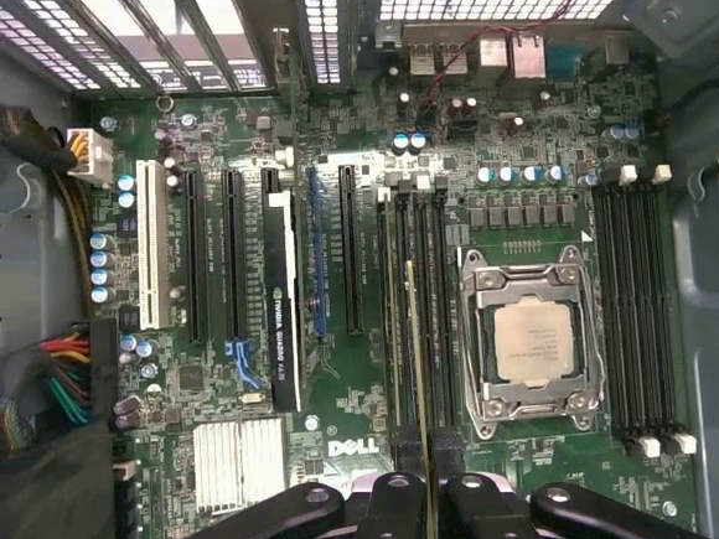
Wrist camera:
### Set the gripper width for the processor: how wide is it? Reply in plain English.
Somewhere near 1.7 inches.

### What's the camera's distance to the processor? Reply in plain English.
Close to 10.4 inches.

